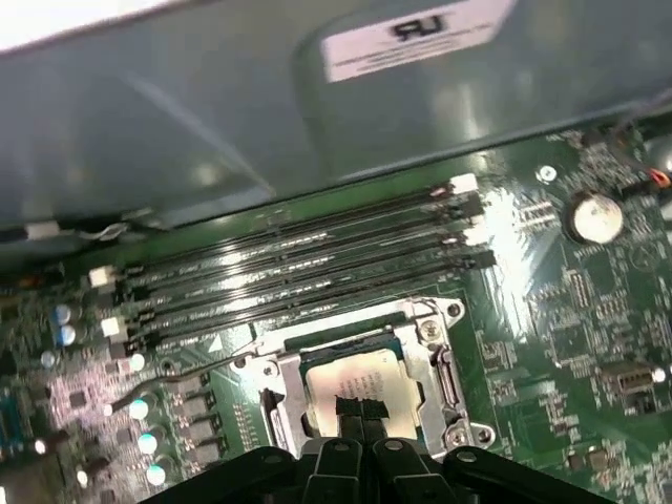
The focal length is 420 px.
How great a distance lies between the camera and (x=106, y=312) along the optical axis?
6.55 inches

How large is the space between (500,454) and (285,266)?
4.88 inches

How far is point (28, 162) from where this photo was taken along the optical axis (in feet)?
0.286

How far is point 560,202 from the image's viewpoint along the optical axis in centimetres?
17.7

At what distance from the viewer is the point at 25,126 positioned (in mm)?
72

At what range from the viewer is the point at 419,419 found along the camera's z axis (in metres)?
0.172

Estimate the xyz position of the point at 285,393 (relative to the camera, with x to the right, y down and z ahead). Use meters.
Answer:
(-0.021, 0.058, 0.178)

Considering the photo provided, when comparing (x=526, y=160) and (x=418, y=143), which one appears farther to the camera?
(x=526, y=160)

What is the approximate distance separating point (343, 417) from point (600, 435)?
4.70 inches

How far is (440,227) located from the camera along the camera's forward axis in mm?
174

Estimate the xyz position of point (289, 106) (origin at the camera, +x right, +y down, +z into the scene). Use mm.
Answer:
(-9, -31, 85)

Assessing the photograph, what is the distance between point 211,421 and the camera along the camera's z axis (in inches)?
6.96

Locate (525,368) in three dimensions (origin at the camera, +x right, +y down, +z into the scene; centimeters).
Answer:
(8.3, 4.7, 17.9)

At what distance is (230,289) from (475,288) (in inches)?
4.15

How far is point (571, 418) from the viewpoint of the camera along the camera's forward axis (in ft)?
0.585

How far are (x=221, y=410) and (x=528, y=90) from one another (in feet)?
0.550

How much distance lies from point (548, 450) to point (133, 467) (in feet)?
0.599

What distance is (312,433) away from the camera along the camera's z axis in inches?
6.80

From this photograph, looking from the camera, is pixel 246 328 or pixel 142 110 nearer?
pixel 142 110

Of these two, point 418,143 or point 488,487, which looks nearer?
point 488,487

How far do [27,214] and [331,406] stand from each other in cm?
12.7

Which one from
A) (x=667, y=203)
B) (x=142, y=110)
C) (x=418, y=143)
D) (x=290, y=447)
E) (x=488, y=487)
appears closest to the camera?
(x=142, y=110)

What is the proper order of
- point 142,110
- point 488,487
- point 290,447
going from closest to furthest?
point 142,110, point 488,487, point 290,447
